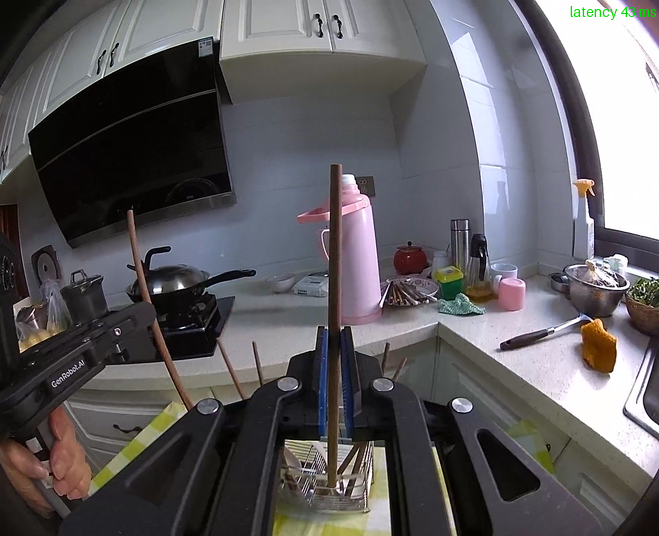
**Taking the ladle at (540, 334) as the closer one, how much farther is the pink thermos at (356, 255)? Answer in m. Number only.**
0.217

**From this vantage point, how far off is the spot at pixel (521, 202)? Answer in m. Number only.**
0.697

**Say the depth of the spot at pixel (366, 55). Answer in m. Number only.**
0.619

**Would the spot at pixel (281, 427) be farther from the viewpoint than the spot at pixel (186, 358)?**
no

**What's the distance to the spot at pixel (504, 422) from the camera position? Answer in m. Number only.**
0.381

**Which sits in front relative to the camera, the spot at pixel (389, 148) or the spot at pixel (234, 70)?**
spot at pixel (234, 70)

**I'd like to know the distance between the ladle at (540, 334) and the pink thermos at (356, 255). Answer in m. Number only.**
0.473

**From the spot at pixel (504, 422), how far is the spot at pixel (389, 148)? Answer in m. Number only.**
1.148

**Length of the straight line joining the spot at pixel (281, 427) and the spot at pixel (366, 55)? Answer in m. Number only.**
0.965

